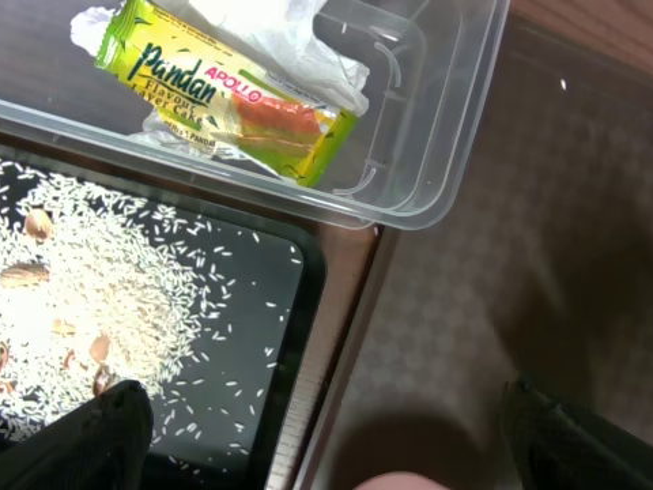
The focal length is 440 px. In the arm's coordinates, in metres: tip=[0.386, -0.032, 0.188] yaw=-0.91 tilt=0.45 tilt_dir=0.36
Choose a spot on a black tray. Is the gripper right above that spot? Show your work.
Black tray: pixel (279, 279)
Going straight down, the gripper lands at: (279, 289)
Error right in the image ≈ 0.000 m
Error up in the image ≈ 0.006 m
Image right, in the arm's axes = (cos(yaw), sin(yaw)) = (cos(-0.91), sin(-0.91)) = (0.614, -0.790)
Image up, in the arm's axes = (-sin(yaw), cos(yaw)) = (0.790, 0.614)
Move = error right × image right + error up × image up = 0.000 × (0.614, -0.790) + 0.006 × (0.790, 0.614) = (0.005, 0.004) m
Target = tip + move = (0.386, -0.032) + (0.005, 0.004) = (0.391, -0.028) m
Length of the move = √(0.005² + 0.004²) = 0.006 m
Lined up (within 0.02 m)? 0.006 < 0.02, so yes
